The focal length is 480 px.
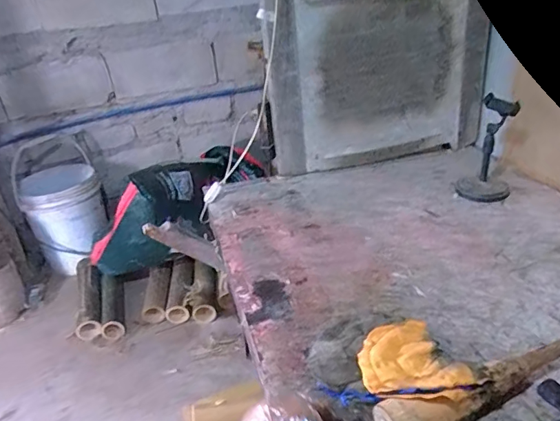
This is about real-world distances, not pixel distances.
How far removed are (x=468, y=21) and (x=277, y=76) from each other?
0.47 m

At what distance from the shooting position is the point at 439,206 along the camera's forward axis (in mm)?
1009

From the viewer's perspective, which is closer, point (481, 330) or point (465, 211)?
point (481, 330)

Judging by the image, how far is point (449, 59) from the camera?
1.14 metres

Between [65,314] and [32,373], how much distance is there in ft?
0.71

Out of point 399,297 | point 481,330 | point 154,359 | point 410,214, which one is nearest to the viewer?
point 481,330

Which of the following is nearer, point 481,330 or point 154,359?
point 481,330

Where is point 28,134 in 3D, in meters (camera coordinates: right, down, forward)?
(-0.911, -0.273, 1.731)

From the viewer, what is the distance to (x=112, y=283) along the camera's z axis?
1635mm

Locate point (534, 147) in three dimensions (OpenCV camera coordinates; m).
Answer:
(0.576, -0.142, 1.080)

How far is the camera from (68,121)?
1.75 meters

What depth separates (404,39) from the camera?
1.07 meters

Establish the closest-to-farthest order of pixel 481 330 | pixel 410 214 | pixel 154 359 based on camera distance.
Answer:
1. pixel 481 330
2. pixel 410 214
3. pixel 154 359

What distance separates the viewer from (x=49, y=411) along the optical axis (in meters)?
1.26

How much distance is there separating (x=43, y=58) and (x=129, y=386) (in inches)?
44.53

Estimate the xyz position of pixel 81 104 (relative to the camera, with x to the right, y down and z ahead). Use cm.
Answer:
(-72.4, -38.6, 174.4)

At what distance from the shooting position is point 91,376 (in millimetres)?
1360

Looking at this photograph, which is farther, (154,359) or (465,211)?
(154,359)

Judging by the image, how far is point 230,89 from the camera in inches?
71.93

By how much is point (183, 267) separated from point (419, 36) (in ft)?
3.28

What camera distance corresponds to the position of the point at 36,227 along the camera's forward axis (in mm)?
1694

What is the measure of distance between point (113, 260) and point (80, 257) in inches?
8.75

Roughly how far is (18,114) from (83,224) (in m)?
0.45
